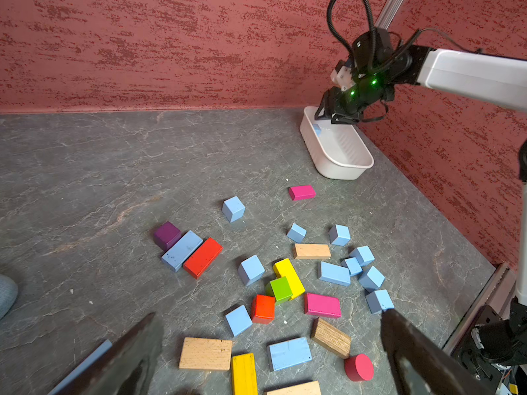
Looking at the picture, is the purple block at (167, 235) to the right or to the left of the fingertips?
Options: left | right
left
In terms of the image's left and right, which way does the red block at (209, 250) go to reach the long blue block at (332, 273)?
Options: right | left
right
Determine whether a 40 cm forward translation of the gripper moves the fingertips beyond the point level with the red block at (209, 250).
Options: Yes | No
Yes
